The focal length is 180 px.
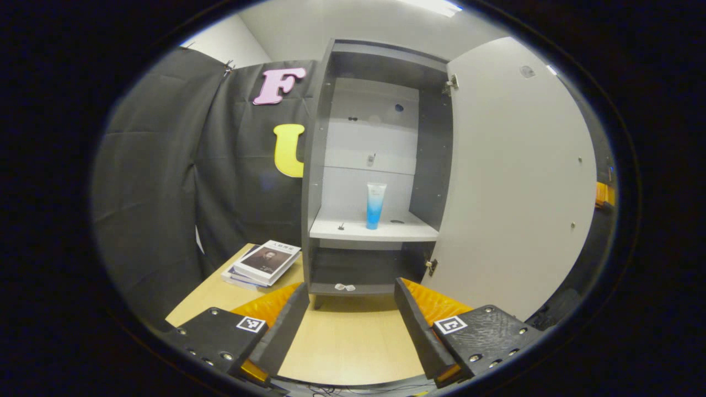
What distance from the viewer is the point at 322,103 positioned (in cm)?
38.9

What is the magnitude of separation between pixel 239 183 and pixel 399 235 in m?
0.88

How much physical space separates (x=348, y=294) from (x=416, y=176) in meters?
0.55

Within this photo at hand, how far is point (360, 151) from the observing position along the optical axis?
681mm

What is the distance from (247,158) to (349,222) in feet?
2.42

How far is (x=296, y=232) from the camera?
0.95 meters

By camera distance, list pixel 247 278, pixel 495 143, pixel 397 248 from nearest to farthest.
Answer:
pixel 495 143, pixel 247 278, pixel 397 248

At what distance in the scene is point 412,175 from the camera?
69.9 cm

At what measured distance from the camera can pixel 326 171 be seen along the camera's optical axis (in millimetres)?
694

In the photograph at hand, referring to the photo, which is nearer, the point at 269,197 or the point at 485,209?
the point at 485,209

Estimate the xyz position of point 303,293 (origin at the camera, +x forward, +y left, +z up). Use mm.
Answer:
(127, 42, -89)

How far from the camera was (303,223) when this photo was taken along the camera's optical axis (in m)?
0.40

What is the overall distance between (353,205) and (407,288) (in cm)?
60.6

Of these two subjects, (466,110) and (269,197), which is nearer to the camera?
(466,110)

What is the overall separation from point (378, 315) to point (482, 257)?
17.68 inches

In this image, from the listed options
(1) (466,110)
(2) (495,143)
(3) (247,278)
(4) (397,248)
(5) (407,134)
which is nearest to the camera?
(2) (495,143)

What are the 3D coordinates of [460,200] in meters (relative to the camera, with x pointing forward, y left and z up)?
(0.377, -0.267, 0.000)

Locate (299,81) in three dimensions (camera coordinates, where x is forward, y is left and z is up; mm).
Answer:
(831, 337, 859)

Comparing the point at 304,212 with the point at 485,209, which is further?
the point at 304,212

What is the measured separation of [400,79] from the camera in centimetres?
53.2

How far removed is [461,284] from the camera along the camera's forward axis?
1.012 ft

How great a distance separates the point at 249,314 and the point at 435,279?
0.49 metres

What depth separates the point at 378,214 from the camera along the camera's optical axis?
1.571 ft
